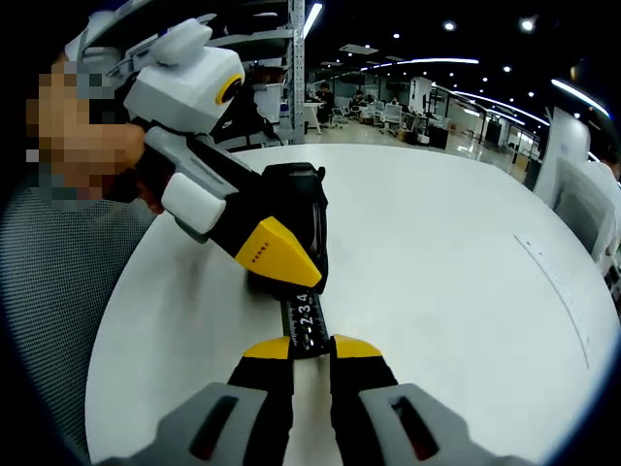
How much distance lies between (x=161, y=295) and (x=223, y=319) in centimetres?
7.4

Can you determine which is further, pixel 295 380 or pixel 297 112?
pixel 297 112

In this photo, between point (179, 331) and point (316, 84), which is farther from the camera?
point (316, 84)

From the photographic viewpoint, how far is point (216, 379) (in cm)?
10.1

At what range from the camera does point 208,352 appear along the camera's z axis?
11.5cm

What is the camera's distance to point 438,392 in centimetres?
8.9

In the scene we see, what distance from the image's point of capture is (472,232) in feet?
0.731

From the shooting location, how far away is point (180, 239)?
0.210 meters

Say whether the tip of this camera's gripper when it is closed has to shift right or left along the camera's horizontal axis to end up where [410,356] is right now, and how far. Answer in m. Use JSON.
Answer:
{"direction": "right", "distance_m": 0.063}

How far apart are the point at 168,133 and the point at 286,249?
0.097 m

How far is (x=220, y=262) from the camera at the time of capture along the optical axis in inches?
7.22

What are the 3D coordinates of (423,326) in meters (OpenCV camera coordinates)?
(0.084, 0.066, 0.131)

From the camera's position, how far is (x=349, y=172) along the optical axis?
0.354 m

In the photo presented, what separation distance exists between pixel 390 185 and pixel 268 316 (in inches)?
11.03

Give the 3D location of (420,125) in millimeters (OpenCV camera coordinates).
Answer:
(2316, -2494, 3522)

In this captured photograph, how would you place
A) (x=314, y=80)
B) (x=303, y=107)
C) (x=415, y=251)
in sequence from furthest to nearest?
(x=314, y=80)
(x=303, y=107)
(x=415, y=251)

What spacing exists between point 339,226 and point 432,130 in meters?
4.600

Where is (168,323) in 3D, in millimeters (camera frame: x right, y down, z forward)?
(-119, 68, 127)

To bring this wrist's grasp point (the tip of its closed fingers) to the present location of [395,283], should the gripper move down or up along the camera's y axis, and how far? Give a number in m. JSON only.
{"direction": "up", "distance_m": 0.024}

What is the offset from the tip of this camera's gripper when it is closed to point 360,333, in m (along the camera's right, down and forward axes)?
(0.029, 0.004, 0.006)

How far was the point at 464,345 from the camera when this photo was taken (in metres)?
0.113

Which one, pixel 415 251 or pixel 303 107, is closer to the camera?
pixel 415 251

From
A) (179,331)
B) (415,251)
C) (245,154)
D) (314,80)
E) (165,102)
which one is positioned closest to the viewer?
(165,102)

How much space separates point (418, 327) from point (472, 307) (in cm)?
6.5

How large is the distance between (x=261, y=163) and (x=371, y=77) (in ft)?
19.657

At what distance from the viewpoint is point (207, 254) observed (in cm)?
19.1

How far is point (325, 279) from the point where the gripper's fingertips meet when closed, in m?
0.040
